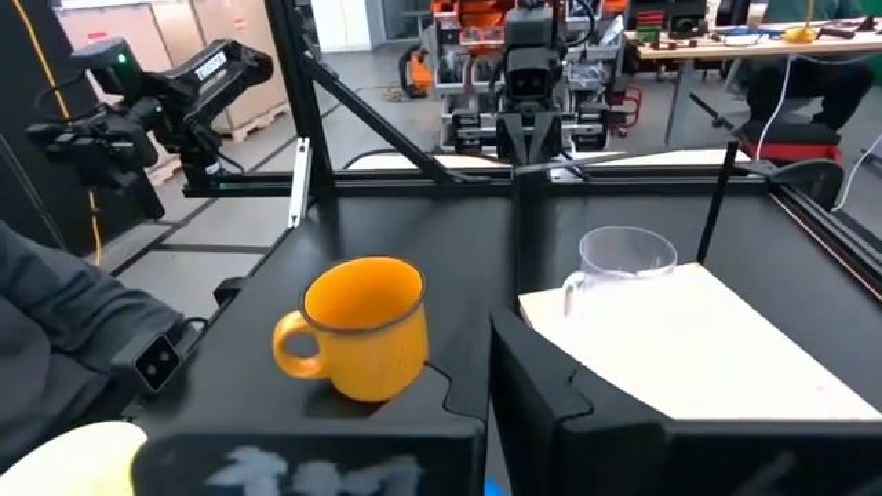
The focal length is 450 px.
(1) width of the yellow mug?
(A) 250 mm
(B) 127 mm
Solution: B
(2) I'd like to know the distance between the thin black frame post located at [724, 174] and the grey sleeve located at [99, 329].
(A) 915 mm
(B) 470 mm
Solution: A
